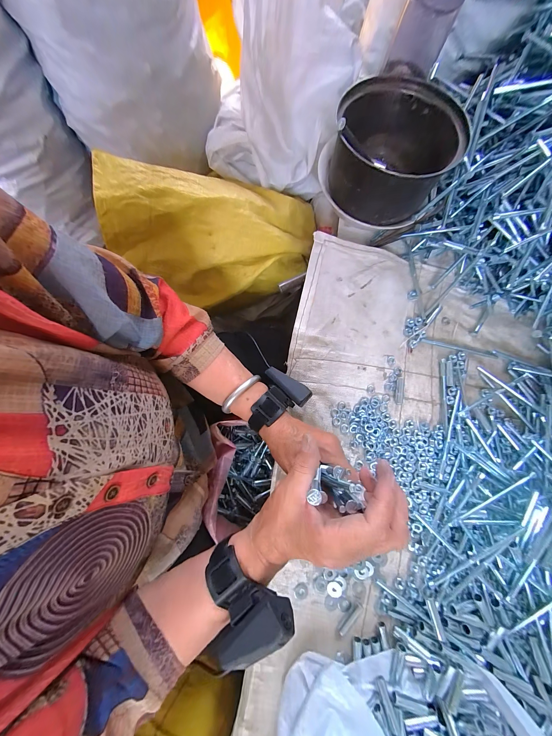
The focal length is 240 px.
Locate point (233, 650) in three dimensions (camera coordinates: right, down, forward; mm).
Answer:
(-36, 238, 204)

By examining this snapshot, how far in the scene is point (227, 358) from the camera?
32.6cm

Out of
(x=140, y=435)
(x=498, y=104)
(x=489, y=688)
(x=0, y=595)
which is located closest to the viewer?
(x=0, y=595)

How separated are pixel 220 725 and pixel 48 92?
100.0 cm

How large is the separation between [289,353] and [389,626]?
39.3cm

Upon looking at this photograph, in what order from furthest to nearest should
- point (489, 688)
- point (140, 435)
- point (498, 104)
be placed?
point (498, 104)
point (489, 688)
point (140, 435)

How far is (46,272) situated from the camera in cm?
17.1

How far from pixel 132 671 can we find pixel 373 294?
49.7 cm

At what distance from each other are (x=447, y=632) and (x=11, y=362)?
1.771 ft

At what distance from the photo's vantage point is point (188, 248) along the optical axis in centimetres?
39.8

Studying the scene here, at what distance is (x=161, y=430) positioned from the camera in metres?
0.275

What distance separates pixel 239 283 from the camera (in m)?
0.458

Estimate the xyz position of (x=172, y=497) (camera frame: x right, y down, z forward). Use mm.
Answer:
(-138, 174, 325)

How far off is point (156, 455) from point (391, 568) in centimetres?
35.2

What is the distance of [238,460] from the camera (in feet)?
1.632

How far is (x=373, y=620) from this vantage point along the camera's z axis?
325 millimetres

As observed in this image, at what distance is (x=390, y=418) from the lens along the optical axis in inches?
14.79

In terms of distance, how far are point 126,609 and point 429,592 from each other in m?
0.367

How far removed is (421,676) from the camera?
0.302 meters

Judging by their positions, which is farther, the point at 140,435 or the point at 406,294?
the point at 406,294

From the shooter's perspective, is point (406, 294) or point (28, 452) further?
point (406, 294)

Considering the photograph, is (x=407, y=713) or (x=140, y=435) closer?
(x=140, y=435)

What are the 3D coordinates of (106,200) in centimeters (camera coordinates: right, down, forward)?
(-22.3, -21.9, 31.8)
